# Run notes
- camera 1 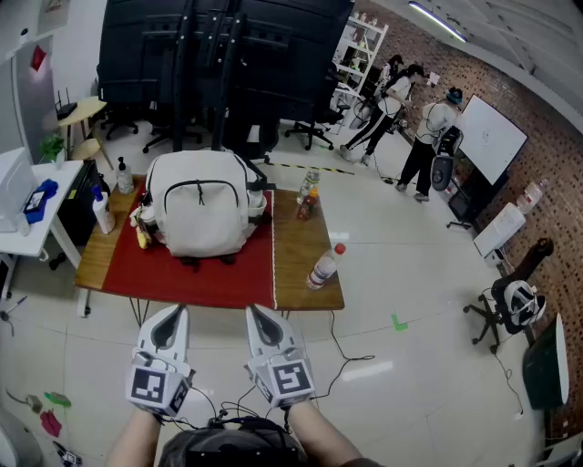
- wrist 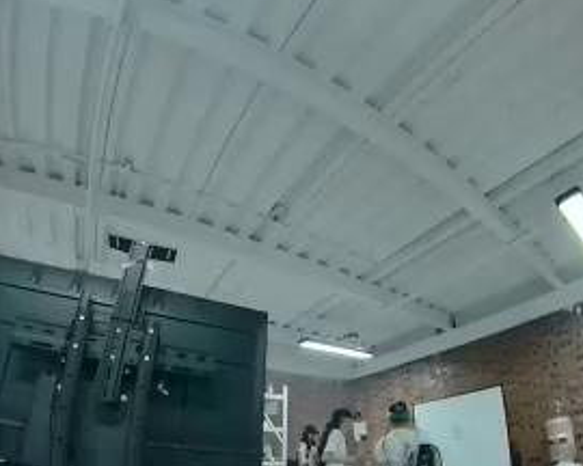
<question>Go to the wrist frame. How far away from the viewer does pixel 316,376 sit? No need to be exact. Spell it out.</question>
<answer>sixteen feet</answer>
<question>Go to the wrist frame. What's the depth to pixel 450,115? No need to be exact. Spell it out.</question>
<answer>seven feet</answer>
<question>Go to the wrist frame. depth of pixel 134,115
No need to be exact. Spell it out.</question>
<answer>seven feet</answer>
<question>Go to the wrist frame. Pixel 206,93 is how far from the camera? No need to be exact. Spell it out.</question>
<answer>seven feet</answer>
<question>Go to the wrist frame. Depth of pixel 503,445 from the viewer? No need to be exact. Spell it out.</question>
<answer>eight feet</answer>
